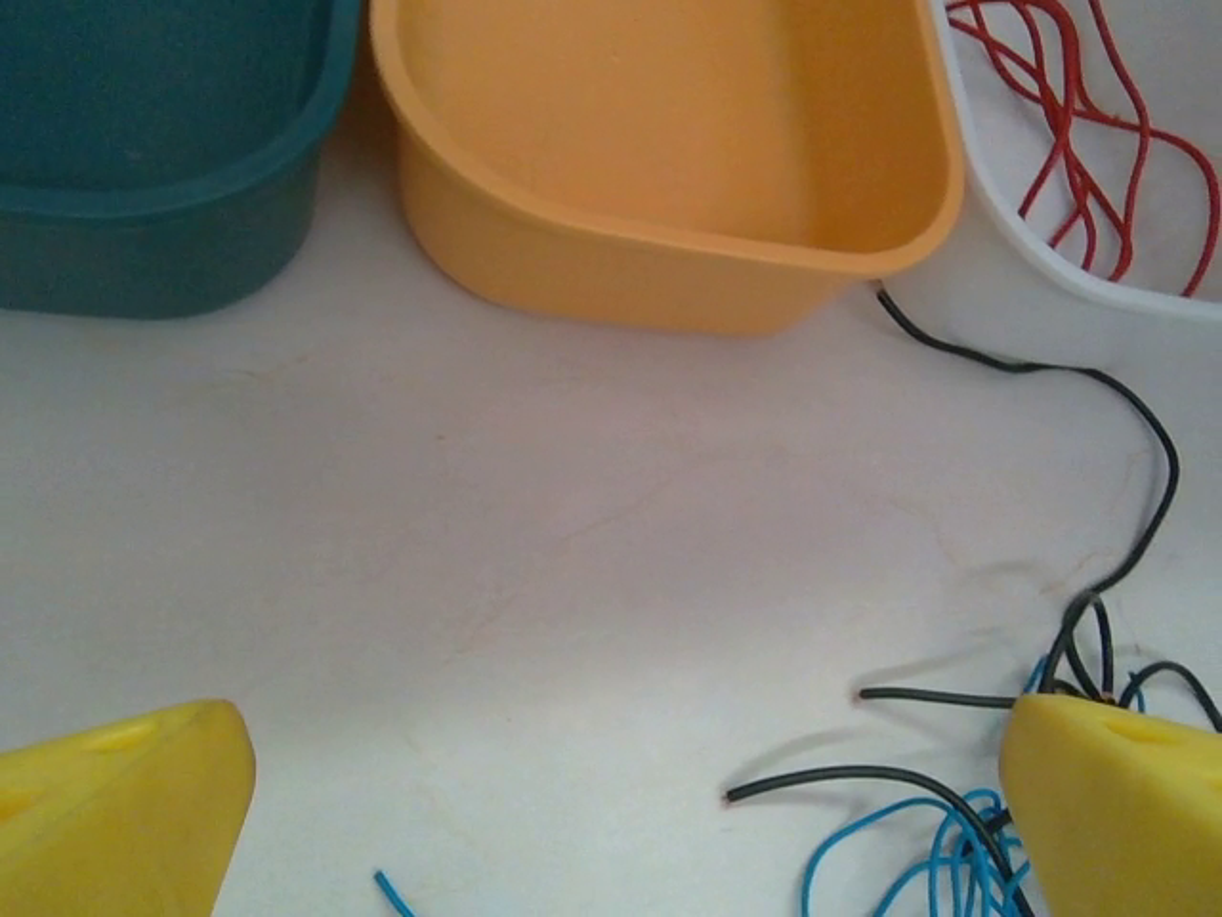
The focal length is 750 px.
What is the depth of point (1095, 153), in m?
0.341
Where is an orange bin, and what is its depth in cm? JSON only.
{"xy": [655, 163], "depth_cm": 26.0}
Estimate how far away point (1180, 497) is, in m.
0.296
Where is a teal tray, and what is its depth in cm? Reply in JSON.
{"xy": [167, 123], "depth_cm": 20.9}
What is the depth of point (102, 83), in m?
0.206
